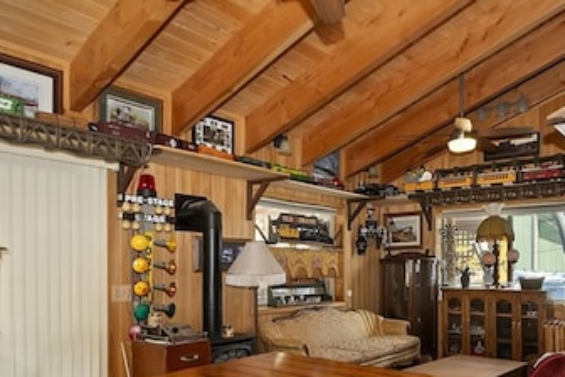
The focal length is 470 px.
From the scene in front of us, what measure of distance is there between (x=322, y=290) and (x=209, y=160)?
2563 mm

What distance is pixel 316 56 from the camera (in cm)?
478

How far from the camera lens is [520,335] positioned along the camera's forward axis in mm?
5130

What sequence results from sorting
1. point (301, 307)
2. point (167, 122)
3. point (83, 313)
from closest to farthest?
1. point (83, 313)
2. point (167, 122)
3. point (301, 307)

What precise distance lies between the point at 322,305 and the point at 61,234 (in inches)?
129

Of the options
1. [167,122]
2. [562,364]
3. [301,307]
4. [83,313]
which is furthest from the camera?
[301,307]

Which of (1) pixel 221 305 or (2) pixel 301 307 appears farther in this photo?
(2) pixel 301 307

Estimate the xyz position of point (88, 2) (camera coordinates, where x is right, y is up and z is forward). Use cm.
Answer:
(-131, 127, 374)

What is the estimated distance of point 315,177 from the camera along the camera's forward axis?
5.85m

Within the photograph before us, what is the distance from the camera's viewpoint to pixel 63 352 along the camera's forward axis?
12.2ft

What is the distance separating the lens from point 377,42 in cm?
418

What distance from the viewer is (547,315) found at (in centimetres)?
510

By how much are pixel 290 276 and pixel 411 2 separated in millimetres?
3453

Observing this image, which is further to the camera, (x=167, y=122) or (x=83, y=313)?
(x=167, y=122)

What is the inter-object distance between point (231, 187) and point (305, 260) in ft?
5.04

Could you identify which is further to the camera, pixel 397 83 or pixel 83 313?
pixel 397 83

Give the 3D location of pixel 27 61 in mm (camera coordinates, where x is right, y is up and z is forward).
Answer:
(-1828, 895, 3938)

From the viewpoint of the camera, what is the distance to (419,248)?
21.9 feet

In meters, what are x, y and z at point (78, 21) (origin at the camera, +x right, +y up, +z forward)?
(-1.43, 1.17, 3.85)

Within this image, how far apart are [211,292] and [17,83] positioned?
2159 mm

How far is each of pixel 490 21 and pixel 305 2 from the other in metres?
1.81

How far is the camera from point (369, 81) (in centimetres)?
528

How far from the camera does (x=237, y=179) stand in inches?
210
